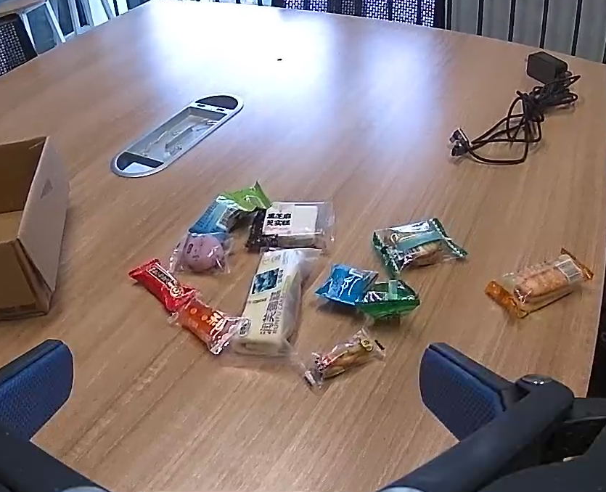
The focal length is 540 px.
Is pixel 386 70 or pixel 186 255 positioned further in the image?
pixel 386 70

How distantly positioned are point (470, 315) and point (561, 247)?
126 millimetres

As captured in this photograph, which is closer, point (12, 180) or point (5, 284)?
point (5, 284)

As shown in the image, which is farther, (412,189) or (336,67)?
(336,67)

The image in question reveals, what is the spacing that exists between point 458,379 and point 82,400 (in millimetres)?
389

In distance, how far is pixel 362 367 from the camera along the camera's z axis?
44.4 cm

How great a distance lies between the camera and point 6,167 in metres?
0.581

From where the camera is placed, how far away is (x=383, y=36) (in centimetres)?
102.8

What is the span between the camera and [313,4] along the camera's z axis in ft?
4.255

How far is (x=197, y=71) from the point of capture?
933 mm

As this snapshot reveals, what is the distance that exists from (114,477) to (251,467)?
0.104 m

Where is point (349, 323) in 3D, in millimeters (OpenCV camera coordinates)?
(42, 69, 481)

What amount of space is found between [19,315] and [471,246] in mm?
467

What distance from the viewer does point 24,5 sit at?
72.18 inches

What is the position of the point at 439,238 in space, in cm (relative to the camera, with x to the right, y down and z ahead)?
(13.7, -0.7, 53.6)

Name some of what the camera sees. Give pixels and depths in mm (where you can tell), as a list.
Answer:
- wooden table [339, 98]: 819 mm
- cable hatch [178, 133]
- red bar [162, 283]: 507 mm
- orange bar [207, 322]: 452 mm
- small snack [341, 358]: 434 mm
- white pack [272, 298]: 466 mm

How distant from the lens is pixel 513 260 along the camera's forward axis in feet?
1.752

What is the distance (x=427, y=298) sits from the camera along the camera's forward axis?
50.2 cm
